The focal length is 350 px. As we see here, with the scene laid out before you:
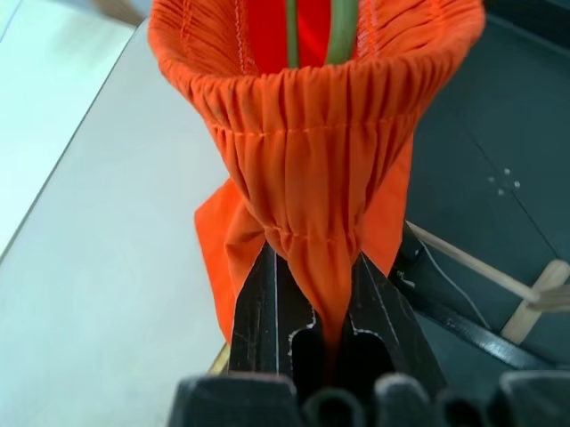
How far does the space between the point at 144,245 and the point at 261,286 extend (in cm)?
36.3

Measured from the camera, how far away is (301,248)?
0.205 feet

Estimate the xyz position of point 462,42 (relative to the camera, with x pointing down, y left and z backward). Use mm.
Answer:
(-31, -33, -63)

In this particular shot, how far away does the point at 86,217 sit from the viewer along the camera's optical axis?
1.494 ft

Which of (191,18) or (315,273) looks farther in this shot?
(191,18)

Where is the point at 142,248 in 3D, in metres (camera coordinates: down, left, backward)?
(0.040, 0.155, -0.393)

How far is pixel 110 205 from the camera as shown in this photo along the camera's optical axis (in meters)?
0.44

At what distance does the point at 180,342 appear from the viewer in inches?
13.07

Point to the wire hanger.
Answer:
(292,31)

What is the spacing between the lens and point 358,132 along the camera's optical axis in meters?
0.06

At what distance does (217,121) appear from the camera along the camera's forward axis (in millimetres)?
60

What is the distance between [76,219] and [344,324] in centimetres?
49.2

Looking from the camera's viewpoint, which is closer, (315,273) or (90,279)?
(315,273)

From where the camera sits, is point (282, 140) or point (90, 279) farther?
point (90, 279)

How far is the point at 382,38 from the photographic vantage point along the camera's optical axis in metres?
0.08

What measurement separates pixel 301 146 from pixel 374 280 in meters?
0.03

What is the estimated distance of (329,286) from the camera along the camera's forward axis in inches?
2.43

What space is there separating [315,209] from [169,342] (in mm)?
326
